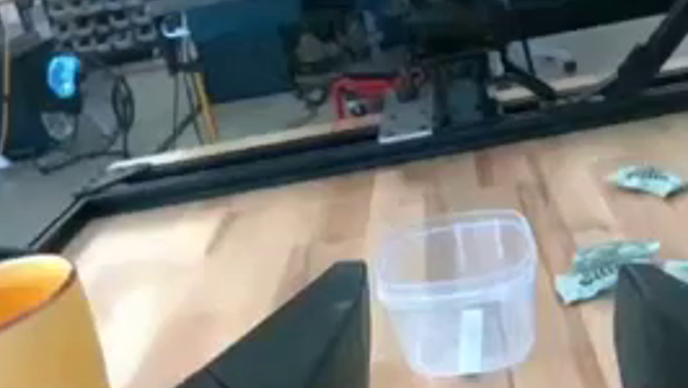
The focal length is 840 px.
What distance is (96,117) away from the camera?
13.934 feet

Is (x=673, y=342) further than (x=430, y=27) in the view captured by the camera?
No

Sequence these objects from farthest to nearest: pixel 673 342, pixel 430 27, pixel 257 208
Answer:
pixel 257 208 > pixel 430 27 > pixel 673 342

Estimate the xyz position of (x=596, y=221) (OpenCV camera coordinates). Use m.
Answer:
(0.183, 0.020, 0.595)

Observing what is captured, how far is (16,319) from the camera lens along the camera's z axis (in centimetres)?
37.5

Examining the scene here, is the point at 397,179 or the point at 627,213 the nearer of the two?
the point at 627,213

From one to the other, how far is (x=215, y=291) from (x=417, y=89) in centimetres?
29.0

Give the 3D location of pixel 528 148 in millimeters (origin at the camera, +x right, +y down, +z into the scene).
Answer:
(169, -41, 749)

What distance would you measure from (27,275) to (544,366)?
0.872ft

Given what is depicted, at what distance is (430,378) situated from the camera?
46.0 centimetres

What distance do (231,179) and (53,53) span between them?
3514 mm

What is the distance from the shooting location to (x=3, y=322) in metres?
0.373

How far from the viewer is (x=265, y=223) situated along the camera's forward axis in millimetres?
718

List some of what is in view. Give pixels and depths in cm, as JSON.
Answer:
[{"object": "tubs", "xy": [490, 301], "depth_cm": 44.2}]

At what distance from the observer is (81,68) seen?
410.0cm

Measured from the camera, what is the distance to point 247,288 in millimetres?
628

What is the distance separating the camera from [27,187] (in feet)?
11.694

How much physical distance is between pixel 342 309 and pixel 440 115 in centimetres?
71.1
